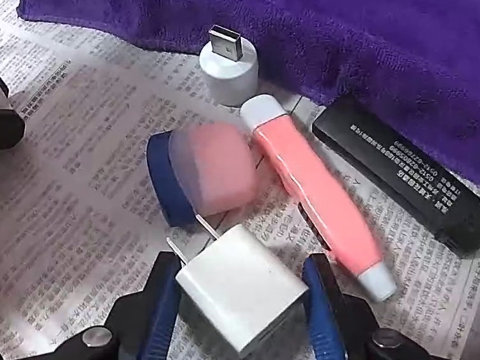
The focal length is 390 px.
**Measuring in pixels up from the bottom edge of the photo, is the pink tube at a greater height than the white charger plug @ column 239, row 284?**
yes

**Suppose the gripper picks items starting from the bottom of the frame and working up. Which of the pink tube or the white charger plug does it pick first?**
the white charger plug

